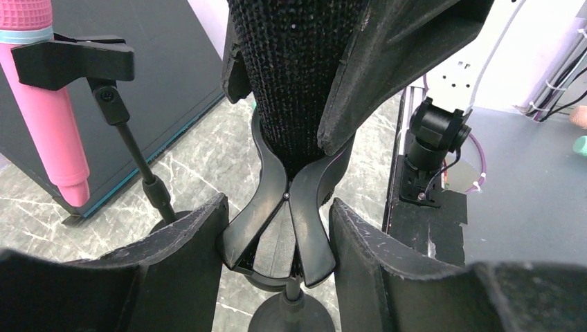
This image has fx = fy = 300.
In the comparison between pixel (317,45) and pixel (461,212), the closer to the camera is pixel (317,45).
The distance between the camera and pixel (209,140) comes out to 0.628 m.
Seen from the camera, of pixel (227,90) and pixel (163,45) the further one is pixel (163,45).
